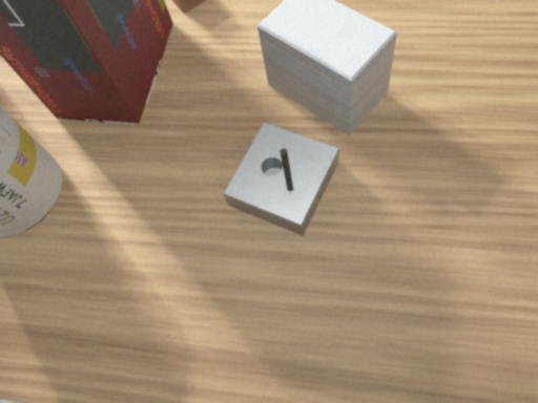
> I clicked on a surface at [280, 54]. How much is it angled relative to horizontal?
90 degrees
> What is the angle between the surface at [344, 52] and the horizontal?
0 degrees
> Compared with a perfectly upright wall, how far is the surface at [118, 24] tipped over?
0 degrees
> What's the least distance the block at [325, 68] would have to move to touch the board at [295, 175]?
0.9 inches
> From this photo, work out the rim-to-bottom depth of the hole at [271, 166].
0.6 inches
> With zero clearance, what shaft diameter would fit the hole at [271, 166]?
0.6 inches
